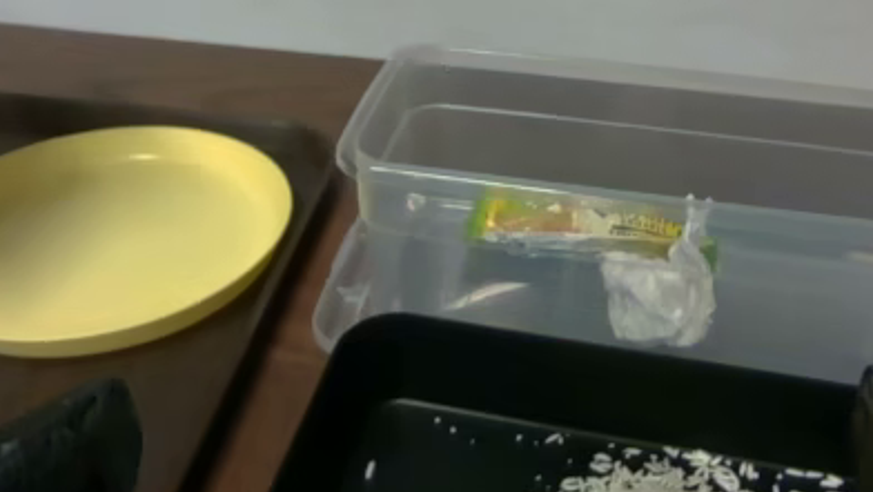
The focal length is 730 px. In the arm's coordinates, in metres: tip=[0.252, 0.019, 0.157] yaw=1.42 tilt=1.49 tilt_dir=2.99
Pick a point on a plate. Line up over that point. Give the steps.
Plate: pixel (108, 232)
Going straight down, the gripper lands: below the image
Gap right in the image ≈ -0.191 m
Gap up in the image ≈ 0.247 m
Image right, in the arm's axes = (cos(yaw), sin(yaw)) = (cos(1.42), sin(1.42)) = (0.150, 0.989)
Image up, in the arm's axes = (-sin(yaw), cos(yaw)) = (-0.989, 0.150)
Move = gap right × image right + gap up × image up = -0.191 × (0.150, 0.989) + 0.247 × (-0.989, 0.150) = (-0.273, -0.152) m
Target = tip + move = (0.252, 0.019) + (-0.273, -0.152) = (-0.021, -0.133) m
Distance to move = √((-0.273)² + (-0.152)²) = 0.312 m
Lined up to begin with (within 0.02 m)? 0.312 ≥ 0.02, so no
